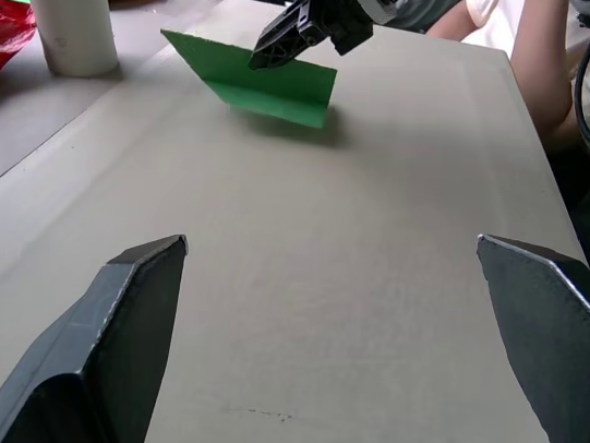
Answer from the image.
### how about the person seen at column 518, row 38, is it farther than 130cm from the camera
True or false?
false

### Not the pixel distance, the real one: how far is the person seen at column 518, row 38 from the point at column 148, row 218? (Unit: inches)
30.2in

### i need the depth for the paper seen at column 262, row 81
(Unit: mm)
365mm

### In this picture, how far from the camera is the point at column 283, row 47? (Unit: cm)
32.2cm

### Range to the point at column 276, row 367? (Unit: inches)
8.1in

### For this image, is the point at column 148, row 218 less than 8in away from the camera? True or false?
false

